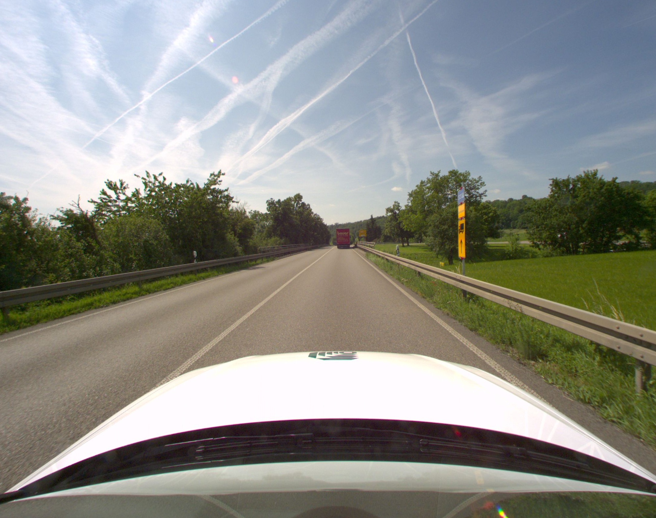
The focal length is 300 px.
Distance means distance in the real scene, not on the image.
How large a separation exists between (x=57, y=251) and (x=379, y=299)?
11344 millimetres

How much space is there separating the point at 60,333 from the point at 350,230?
2043 inches

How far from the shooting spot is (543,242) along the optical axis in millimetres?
35577

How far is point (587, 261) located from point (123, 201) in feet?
120

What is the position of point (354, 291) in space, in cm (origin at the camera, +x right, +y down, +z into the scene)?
(80, 95, 900)

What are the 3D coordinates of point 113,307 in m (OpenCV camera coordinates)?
(-5.58, 1.23, 7.77)

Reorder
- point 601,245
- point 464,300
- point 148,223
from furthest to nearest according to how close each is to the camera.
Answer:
point 601,245, point 148,223, point 464,300

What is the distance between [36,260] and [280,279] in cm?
854

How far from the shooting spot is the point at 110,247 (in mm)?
13718

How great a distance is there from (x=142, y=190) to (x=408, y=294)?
22.0 meters

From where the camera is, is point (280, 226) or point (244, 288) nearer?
point (244, 288)

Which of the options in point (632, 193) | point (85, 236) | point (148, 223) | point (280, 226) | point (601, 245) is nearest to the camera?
point (85, 236)

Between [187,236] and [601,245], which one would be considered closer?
[187,236]

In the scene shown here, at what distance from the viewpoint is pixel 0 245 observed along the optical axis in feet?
27.8

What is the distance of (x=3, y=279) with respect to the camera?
8441 millimetres

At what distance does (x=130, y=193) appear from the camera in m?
20.5

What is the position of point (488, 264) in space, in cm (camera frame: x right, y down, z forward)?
(1495, 52, 2770)

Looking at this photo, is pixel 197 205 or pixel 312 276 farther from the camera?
pixel 197 205

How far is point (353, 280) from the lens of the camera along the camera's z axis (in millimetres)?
11238

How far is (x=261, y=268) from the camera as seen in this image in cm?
1864

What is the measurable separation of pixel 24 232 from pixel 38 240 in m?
0.71

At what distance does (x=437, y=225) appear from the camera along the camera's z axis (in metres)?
34.0

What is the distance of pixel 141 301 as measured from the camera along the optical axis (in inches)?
339
